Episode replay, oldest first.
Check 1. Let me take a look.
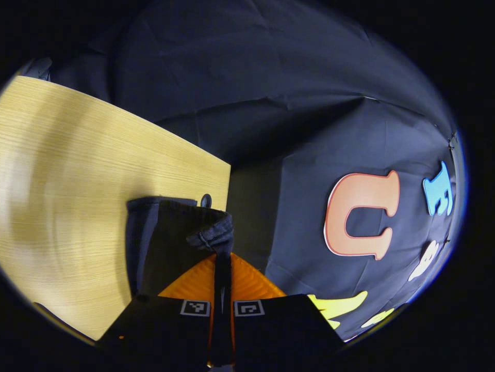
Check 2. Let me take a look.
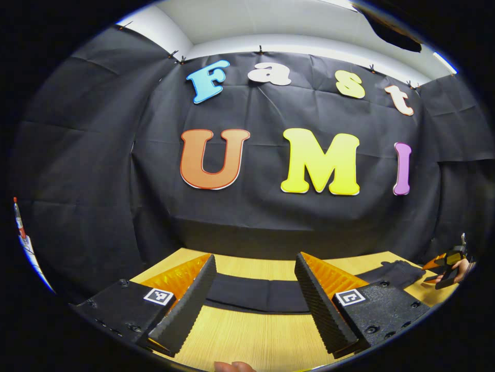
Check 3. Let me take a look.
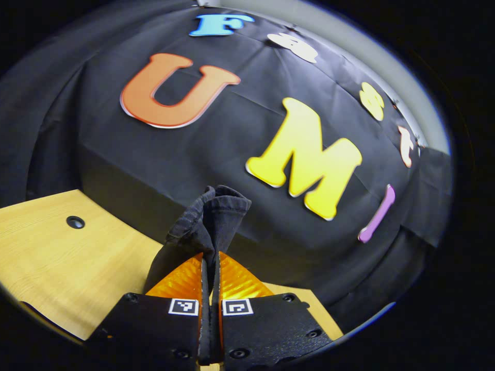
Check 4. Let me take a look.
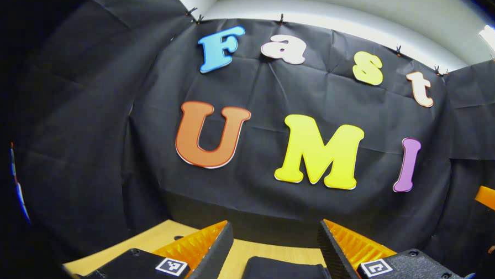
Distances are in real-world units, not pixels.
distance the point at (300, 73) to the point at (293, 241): 83.3 cm.
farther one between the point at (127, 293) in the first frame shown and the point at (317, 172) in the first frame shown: The point at (317, 172) in the first frame shown.
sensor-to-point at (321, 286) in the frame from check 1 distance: 39.1 cm.
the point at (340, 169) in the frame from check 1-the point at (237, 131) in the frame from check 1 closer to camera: The point at (340, 169) in the frame from check 1.
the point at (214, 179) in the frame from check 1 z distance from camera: 46.9 cm.
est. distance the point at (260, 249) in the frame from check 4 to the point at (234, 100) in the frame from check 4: 70.4 cm.
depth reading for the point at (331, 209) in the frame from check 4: 58.2 cm.
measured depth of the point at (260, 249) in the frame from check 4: 57.6 cm.
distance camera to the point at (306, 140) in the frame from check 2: 62.7 cm.
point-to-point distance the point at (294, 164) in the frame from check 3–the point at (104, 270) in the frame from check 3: 52.7 cm.
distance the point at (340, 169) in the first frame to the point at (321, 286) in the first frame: 40.3 cm.
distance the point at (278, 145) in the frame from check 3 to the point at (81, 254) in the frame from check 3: 54.0 cm.
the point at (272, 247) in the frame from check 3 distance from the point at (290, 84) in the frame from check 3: 54.7 cm.
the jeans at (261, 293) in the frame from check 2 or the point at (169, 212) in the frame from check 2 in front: The jeans at (261, 293) in the frame from check 2.
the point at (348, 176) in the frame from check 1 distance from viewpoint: 40.4 cm.
